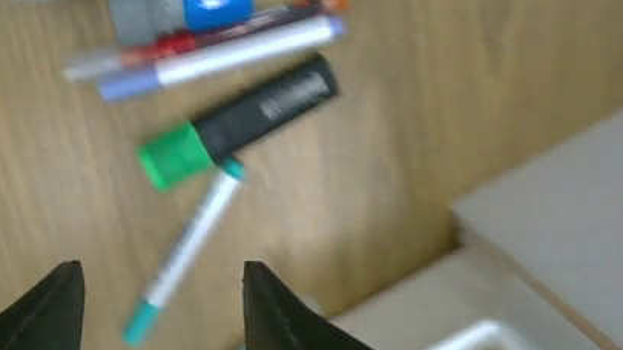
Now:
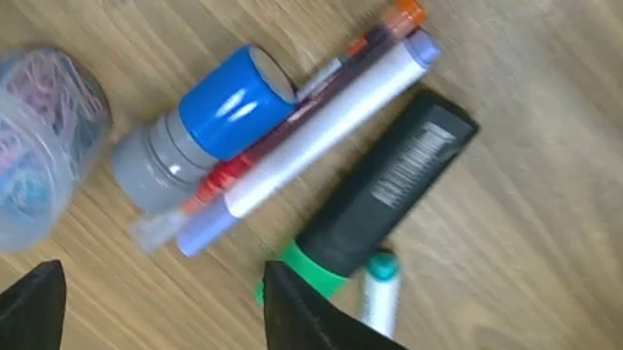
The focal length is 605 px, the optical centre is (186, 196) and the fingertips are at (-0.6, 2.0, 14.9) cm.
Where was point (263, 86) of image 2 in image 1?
out of view
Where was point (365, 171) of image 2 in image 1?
[261, 89]
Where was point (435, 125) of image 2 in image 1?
[319, 75]
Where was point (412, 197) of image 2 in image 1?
[281, 119]
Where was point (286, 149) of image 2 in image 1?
[219, 50]
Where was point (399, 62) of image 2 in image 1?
[320, 24]
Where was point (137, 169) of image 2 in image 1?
[129, 0]
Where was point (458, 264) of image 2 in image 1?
[277, 192]
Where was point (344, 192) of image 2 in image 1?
[242, 98]
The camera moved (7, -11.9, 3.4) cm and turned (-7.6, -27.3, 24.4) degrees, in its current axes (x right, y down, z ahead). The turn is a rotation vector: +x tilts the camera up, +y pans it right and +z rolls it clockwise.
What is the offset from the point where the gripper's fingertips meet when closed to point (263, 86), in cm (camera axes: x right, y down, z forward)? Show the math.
Same point in image 1: out of view, so can't triangulate
Depth ≈ 18.8 cm
Right of the camera = (x − centre x) × depth ÷ focal length = (263 − 186) × 18.8 ÷ 605 = 2.4 cm
Down from the camera = (y − centre y) × depth ÷ focal length = (86 − 196) × 18.8 ÷ 605 = -3.4 cm
Offset = (right, down, depth) − fingertips = (2.4, -3.4, 18.8) − (-0.6, 2.0, 14.9) = (3.0, -5.4, 3.9) cm
Between the fingers? no
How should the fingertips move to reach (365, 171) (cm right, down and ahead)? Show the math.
Same point in image 1: (261, 89)
Lens distortion: small
With the camera's turn undone = (261, 89) rotated by (7.6, 27.3, -24.4) degrees = (511, -119)
Disparity in y = -119 − 171 = -290 px
Pixels from centre = -119 − 196 = -315 px
Depth = (focal length × move down − pixels from centre × move ahead) ÷ disparity = (605 × (-11.9) − (-315) × 3.4) ÷ (-290) = (-7199.5 − (-1071)) ÷ (-290) = -6128.5 ÷ (-290) = 21.1 cm
Right of the camera = (x − centre x) × depth ÷ focal length = (365 − 186) × 21.1 ÷ 605 = 6.2 cm
Down from the camera = (y − centre y) × depth ÷ focal length = (171 − 196) × 21.1 ÷ 605 = -0.9 cm
Offset = (right, down, depth) − fingertips = (6.2, -0.9, 21.1) − (-0.6, 2.0, 14.9) = (6.8, -2.9, 6.2) cm
Between the fingers? no
